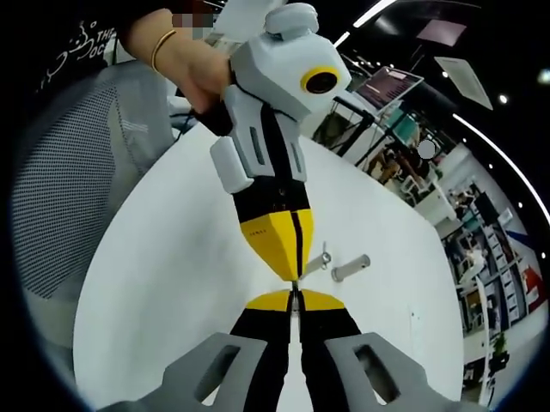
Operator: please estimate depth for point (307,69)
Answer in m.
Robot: About 0.09 m.
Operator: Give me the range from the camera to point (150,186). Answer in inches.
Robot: About 8 in.
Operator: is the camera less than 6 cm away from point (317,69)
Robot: No.
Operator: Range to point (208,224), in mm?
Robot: About 222 mm.
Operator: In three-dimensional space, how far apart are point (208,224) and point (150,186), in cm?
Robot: About 11 cm.
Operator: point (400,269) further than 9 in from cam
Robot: Yes.
